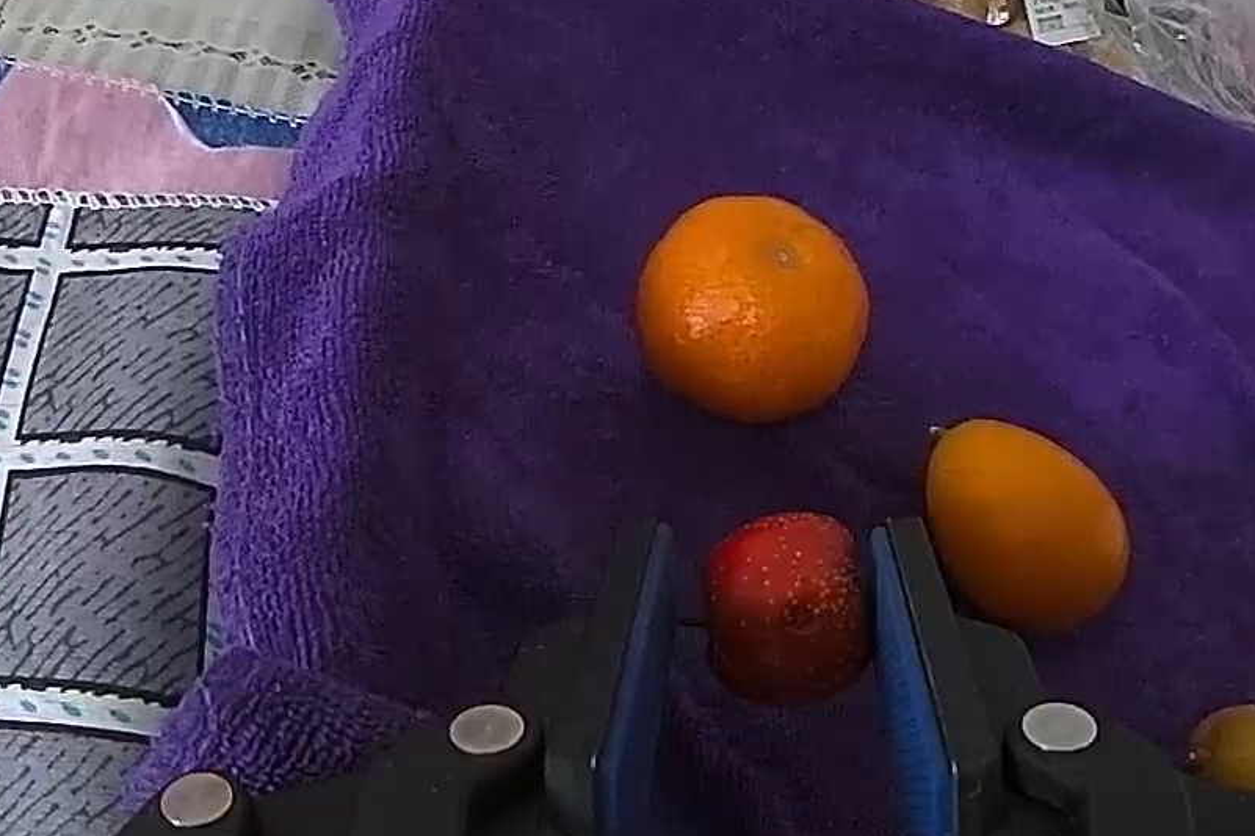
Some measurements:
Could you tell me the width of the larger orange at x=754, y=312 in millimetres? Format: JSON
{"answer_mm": 39}
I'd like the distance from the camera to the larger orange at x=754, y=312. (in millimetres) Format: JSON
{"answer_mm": 155}
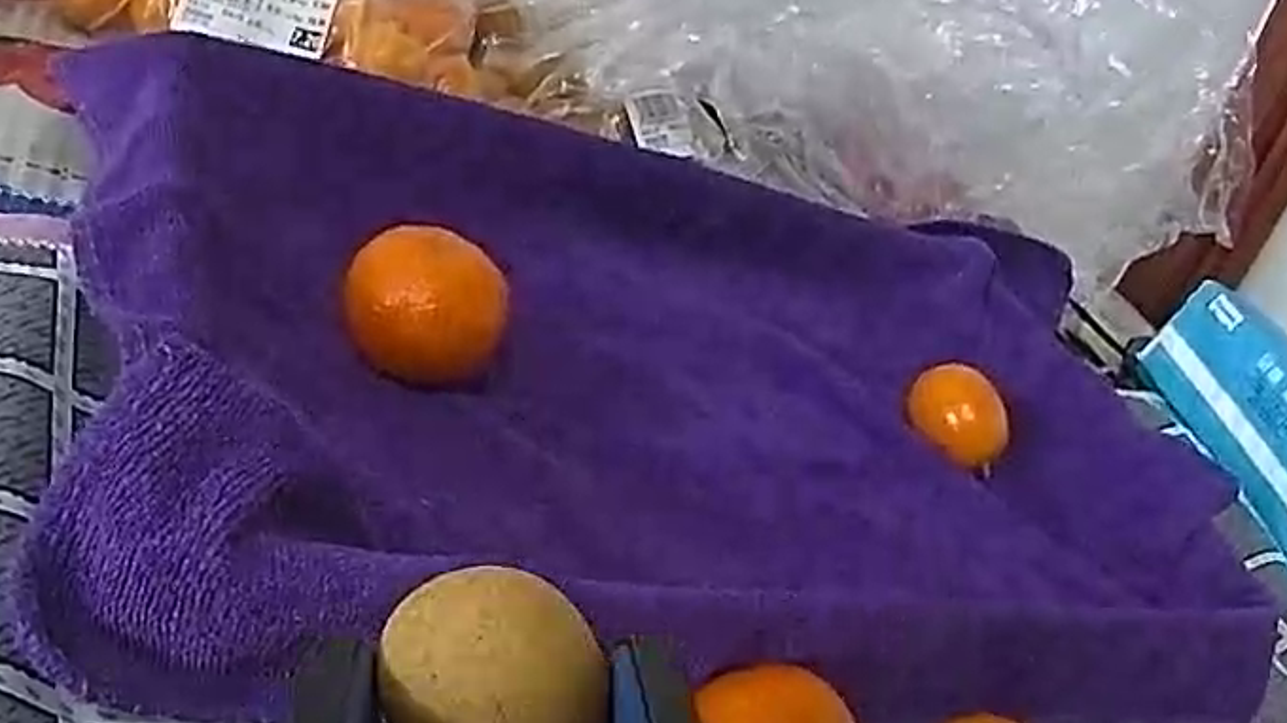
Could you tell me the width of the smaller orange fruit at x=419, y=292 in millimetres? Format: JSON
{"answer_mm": 40}
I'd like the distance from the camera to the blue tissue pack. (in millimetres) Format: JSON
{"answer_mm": 444}
